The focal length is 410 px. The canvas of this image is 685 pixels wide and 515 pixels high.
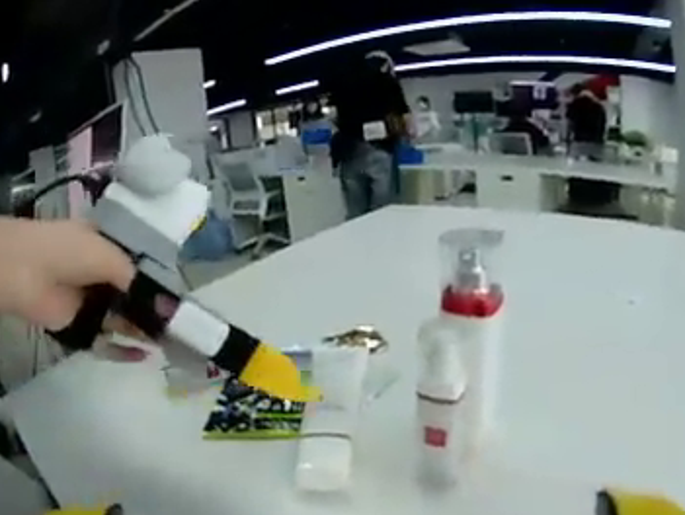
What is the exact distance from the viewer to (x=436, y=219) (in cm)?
104.9

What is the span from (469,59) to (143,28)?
4145 millimetres

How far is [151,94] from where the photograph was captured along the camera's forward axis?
13.636ft

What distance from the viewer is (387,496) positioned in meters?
0.247

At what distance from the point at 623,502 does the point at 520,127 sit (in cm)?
452.4

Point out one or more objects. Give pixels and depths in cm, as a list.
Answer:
- desk (676, 441): 22.7 cm

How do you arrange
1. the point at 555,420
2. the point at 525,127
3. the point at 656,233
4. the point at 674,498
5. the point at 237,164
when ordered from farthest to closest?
the point at 525,127
the point at 237,164
the point at 656,233
the point at 555,420
the point at 674,498

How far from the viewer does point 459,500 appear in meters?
0.232

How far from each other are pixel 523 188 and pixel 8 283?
241.2 centimetres

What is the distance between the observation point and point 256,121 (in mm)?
5110

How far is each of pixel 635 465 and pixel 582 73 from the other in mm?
5851

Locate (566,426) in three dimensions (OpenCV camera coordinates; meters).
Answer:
(0.187, 0.134, 0.281)

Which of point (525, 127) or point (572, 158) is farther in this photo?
point (525, 127)

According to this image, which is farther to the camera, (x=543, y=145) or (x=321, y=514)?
(x=543, y=145)

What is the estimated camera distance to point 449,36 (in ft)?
16.484

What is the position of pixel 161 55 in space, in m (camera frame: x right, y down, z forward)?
(-2.183, -2.530, 4.199)

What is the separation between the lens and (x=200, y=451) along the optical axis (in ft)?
1.022

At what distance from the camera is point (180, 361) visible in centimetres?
23.8
